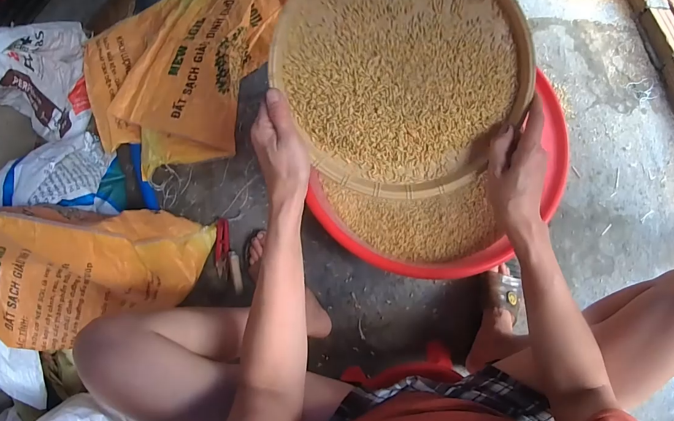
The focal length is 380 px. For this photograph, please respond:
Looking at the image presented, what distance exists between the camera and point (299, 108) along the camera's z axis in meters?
0.382

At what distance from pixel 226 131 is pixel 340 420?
557 mm

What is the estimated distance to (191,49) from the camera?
745 mm

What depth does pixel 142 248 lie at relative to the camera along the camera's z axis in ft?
1.936

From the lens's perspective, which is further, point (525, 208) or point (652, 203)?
point (652, 203)

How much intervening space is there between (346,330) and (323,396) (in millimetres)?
255

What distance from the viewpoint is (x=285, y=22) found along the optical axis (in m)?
0.345

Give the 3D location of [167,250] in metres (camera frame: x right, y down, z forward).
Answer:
(-0.306, 0.075, 0.626)

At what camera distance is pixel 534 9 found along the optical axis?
2.437 feet

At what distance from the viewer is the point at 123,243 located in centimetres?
52.8

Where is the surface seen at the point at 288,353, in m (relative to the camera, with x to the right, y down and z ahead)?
(-0.054, 0.149, 0.372)

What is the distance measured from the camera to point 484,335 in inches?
22.61

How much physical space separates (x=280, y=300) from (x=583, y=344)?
0.316 m

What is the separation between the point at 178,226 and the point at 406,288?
44.8 cm

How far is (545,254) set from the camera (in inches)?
13.28

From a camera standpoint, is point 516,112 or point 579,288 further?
point 579,288

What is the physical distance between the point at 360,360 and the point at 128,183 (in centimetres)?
63.4

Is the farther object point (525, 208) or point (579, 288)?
point (579, 288)

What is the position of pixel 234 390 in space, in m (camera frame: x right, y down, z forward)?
(-0.115, 0.191, 0.361)

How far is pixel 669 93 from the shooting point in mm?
645

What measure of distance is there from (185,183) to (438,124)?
1.943ft
